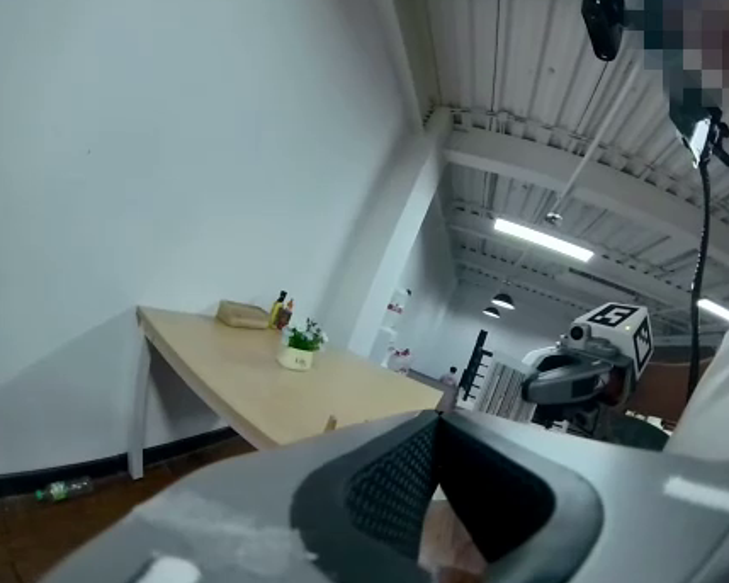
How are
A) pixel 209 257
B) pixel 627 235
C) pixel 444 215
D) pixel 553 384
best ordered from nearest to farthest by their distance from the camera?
1. pixel 553 384
2. pixel 209 257
3. pixel 627 235
4. pixel 444 215

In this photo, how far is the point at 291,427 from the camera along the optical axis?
575mm

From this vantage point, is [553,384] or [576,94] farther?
[576,94]

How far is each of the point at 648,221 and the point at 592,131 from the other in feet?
3.188

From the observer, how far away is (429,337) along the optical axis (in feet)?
15.186

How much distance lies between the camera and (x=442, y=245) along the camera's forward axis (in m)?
4.139

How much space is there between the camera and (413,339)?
4457 millimetres

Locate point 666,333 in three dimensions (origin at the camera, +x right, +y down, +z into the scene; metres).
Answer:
(5.442, 0.918, 2.682)

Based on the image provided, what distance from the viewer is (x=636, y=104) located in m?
0.859

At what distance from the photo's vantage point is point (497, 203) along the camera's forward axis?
309.2cm

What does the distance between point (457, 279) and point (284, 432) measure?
4574 mm

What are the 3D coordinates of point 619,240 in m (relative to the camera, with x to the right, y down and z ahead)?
(3.289, -0.659, 2.288)

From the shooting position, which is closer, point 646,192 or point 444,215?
point 646,192

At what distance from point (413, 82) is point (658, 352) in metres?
5.833

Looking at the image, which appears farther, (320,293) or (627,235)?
(627,235)

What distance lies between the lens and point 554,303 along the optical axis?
385.3 centimetres

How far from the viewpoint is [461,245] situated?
448.8 centimetres

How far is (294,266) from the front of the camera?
4.938 feet

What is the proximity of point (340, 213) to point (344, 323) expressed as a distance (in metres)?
0.785

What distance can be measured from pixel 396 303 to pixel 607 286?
3.815m

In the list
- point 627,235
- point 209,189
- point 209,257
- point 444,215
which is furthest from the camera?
point 444,215

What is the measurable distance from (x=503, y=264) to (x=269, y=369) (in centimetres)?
447.3

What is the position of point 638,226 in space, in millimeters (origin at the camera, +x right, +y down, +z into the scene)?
(3125, -747, 1873)
